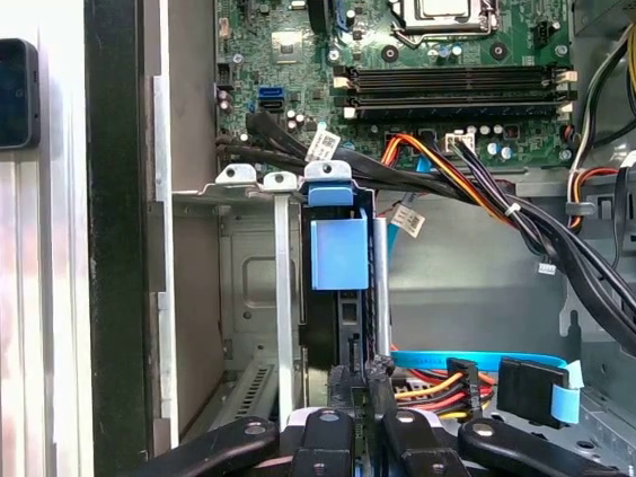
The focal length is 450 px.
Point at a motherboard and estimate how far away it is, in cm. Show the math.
Location: (370, 37)
Edge pixels: (218, 53), (568, 53)
Apparent size = 568 - 218 = 350 px
True size: about 24.3 cm
Depth = focal length * true size / apparent size = 450 * 24.3 / 350 = 31.2 cm
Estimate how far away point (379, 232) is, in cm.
17.6
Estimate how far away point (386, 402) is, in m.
0.134
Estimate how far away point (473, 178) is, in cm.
29.5
